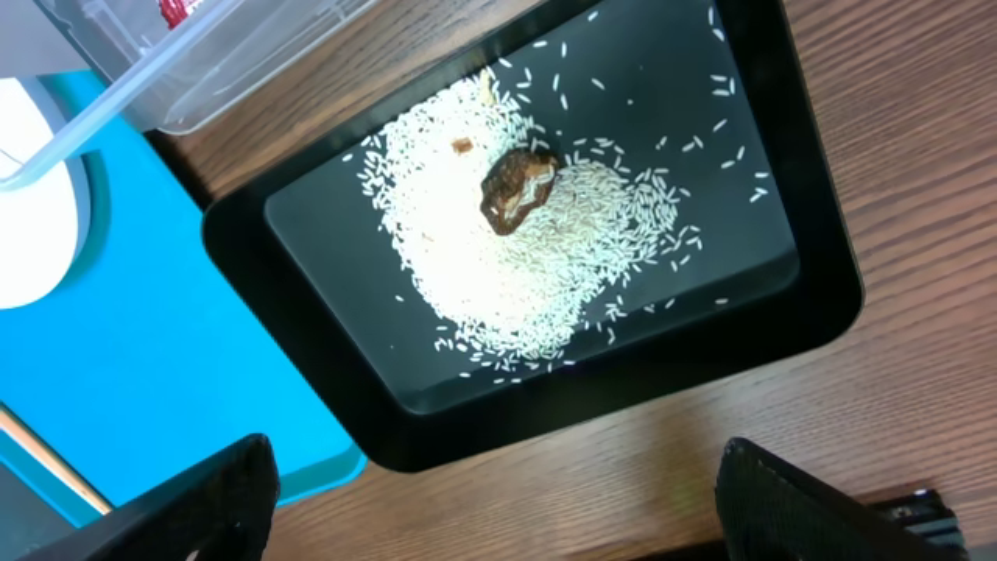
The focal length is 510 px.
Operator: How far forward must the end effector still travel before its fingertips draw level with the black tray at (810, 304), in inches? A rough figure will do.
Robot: 6
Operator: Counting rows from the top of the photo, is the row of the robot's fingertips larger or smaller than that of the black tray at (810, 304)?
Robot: larger
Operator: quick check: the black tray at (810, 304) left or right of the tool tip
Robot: right
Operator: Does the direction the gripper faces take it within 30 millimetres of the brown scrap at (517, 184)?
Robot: yes
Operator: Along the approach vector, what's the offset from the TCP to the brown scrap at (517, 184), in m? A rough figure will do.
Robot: 0.16
